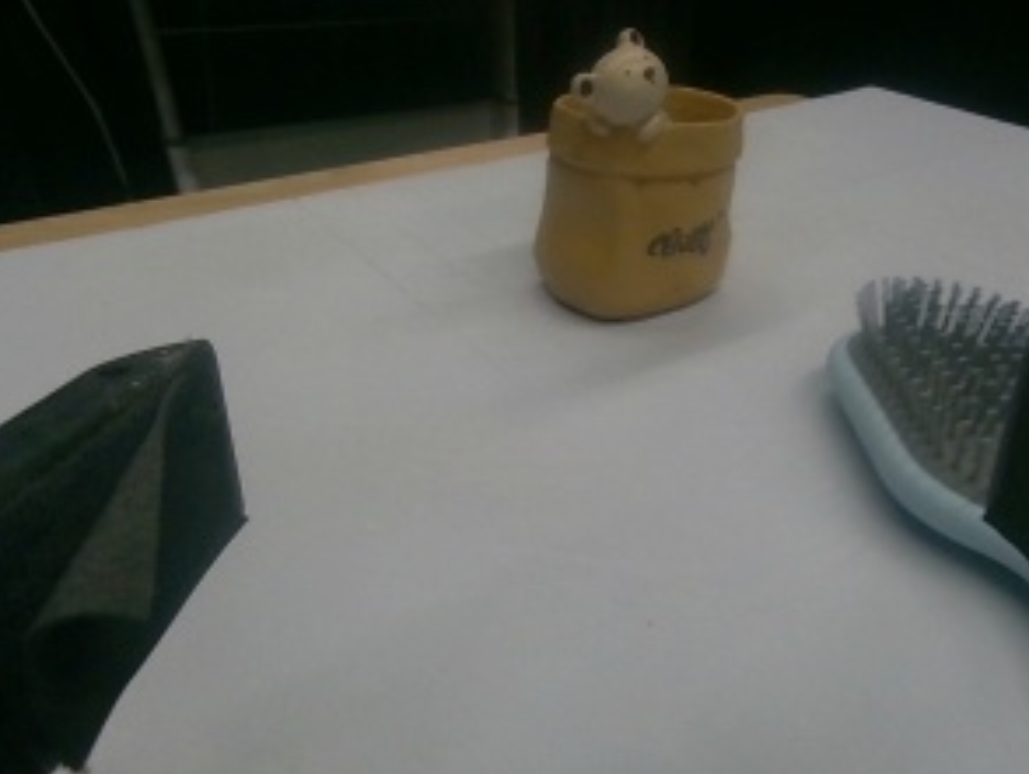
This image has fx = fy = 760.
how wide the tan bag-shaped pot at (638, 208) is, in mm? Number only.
74
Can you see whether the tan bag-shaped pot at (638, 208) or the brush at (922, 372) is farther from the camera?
tan bag-shaped pot
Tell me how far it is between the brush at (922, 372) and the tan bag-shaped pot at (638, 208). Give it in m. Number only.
0.118
